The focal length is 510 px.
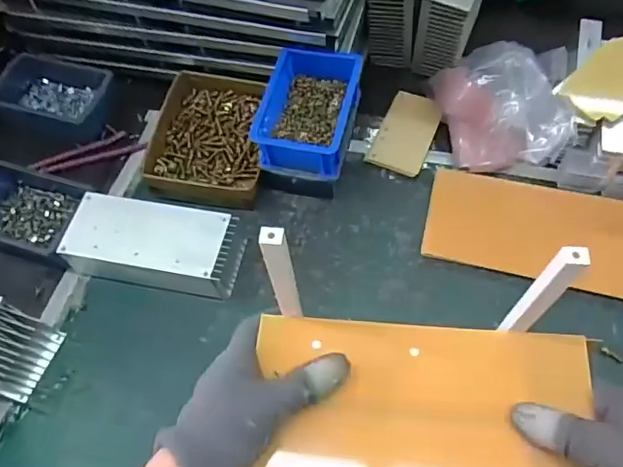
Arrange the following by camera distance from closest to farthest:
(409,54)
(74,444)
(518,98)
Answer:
(74,444) < (518,98) < (409,54)

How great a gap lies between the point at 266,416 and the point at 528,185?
0.461 m

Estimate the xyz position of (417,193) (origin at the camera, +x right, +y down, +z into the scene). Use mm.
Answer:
(130, -49, 621)

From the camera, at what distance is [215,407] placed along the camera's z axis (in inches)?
12.18

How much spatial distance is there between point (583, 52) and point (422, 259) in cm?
32.5

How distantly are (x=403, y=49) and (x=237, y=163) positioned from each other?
27.8 cm

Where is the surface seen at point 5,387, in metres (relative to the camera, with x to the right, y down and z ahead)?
(-0.304, 0.153, 0.518)

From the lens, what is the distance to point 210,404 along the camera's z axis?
1.030 feet

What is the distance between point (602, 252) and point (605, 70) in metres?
0.213

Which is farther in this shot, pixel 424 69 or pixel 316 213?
pixel 424 69

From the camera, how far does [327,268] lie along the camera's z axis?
1.916 feet

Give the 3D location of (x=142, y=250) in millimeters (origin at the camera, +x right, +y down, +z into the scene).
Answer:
(-178, 17, 545)

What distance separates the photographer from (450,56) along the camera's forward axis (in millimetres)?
670

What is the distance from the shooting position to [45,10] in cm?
72.1

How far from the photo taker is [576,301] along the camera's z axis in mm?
554

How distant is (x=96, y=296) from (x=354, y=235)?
0.997 feet

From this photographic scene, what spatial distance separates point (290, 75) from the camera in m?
0.641

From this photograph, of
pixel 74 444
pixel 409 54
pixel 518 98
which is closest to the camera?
pixel 74 444

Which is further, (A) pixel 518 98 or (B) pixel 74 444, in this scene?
(A) pixel 518 98

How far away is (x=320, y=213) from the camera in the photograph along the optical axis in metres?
0.622

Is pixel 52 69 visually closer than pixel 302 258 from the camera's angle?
No

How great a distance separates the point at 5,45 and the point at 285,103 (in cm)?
49.6

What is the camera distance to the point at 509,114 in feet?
1.912
